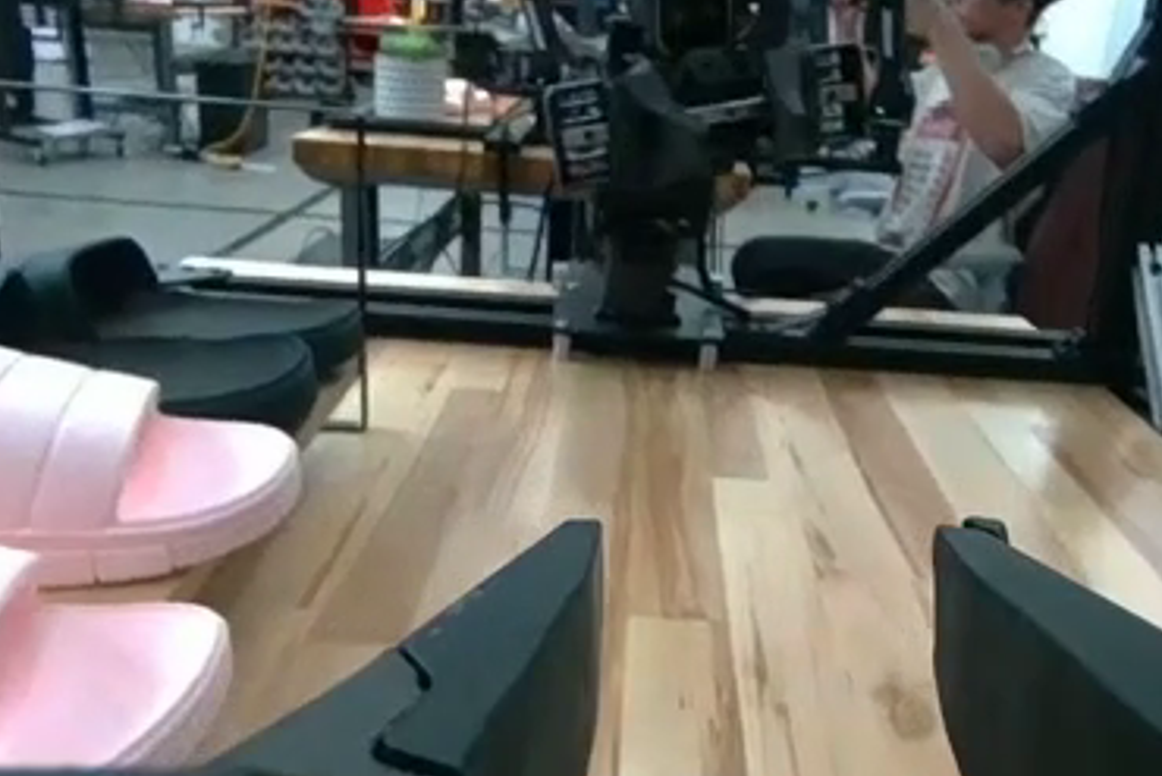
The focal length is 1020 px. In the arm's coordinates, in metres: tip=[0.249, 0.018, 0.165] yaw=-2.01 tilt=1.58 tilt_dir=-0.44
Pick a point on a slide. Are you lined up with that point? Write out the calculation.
Slide: pixel (240, 378)
Where the gripper would land, going straight down: below the image
Offset right in the image ≈ -0.204 m
Offset up in the image ≈ 0.333 m
Image right, in the arm's axes = (cos(yaw), sin(yaw)) = (cos(-2.01), sin(-2.01)) = (-0.425, -0.905)
Image up, in the arm's axes = (-sin(yaw), cos(yaw)) = (0.905, -0.425)
Move = offset right · image right + offset up · image up = -0.204 · (-0.425, -0.905) + 0.333 · (0.905, -0.425) = (0.388, 0.043) m
Goal = tip + move = (0.249, 0.018) + (0.388, 0.043) = (0.637, 0.061) m
Distance to move = √(0.388² + 0.043²) = 0.390 m
Lined up (within 0.02 m)? 0.390 ≥ 0.02, so no
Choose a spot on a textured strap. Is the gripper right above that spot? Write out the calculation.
Textured strap: pixel (4, 450)
Where the gripper would land, going straight down: below the image
Offset right in the image ≈ -0.229 m
Offset up in the image ≈ 0.210 m
Image right, in the arm's axes = (cos(yaw), sin(yaw)) = (cos(-2.01), sin(-2.01)) = (-0.425, -0.905)
Image up, in the arm's axes = (-sin(yaw), cos(yaw)) = (0.905, -0.425)
Move = offset right · image right + offset up · image up = -0.229 · (-0.425, -0.905) + 0.210 · (0.905, -0.425) = (0.287, 0.118) m
Goal = tip + move = (0.249, 0.018) + (0.287, 0.118) = (0.536, 0.136) m
Distance to move = √(0.287² + 0.118²) = 0.310 m
Lined up (within 0.02 m)? 0.310 ≥ 0.02, so no
